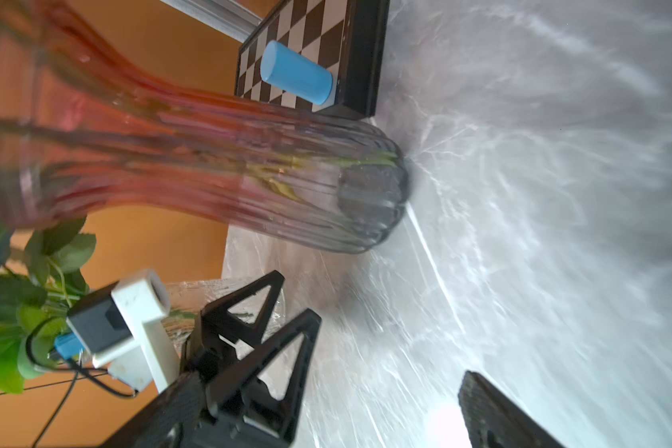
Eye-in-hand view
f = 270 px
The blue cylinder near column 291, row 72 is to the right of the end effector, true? no
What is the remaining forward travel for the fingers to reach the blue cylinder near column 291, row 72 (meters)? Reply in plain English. For the fingertips to be even with the blue cylinder near column 291, row 72, the arm must advance 0.190 m.
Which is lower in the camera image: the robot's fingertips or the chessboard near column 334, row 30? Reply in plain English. The robot's fingertips are lower in the camera image.
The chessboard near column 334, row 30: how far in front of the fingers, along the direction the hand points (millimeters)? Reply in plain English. For the fingertips to be even with the chessboard near column 334, row 30, the arm must advance 235 mm.
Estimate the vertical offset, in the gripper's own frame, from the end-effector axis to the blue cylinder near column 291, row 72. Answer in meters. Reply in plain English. The up/down offset of the blue cylinder near column 291, row 72 from the tool axis, in the gripper frame, is 0.100 m up.
